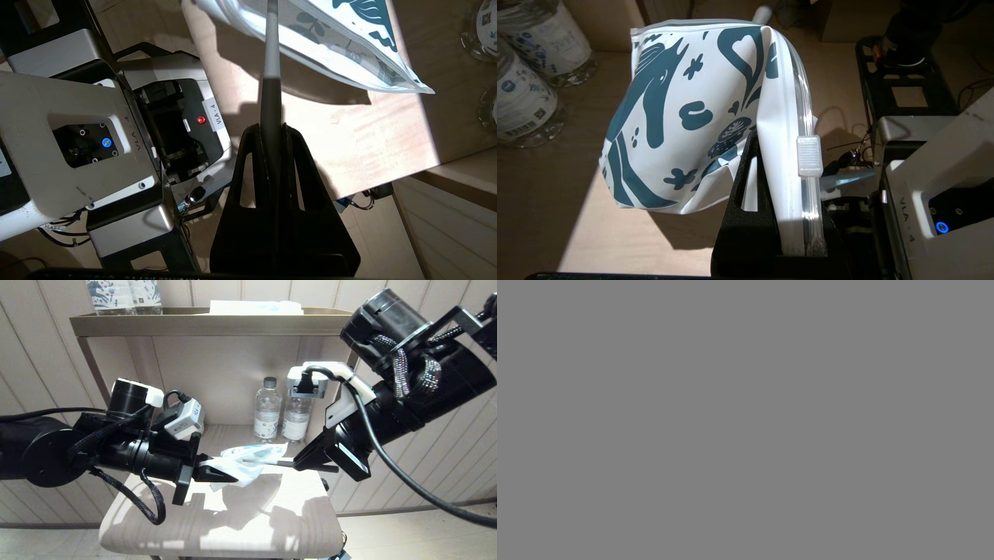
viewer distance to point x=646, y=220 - 8.8 inches
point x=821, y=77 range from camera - 50.9 inches
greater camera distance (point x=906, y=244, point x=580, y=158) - point x=906, y=244
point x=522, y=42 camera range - 9.5 inches
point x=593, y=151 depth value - 10.1 inches
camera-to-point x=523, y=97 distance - 8.6 inches
